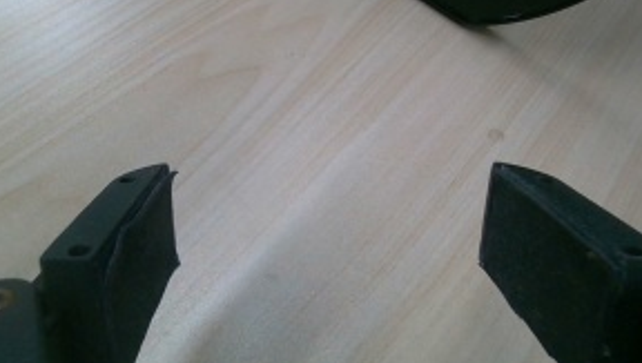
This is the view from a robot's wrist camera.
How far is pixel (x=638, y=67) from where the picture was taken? 21.4 cm from the camera.
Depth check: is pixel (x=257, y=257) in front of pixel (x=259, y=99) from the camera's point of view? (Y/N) Y
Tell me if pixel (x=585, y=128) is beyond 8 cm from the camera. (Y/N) Y
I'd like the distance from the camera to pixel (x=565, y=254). Estimated at 7.9 cm.
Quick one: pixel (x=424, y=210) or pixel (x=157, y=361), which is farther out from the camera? I think pixel (x=424, y=210).
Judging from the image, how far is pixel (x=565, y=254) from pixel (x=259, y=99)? Best guess: 12.6 cm.
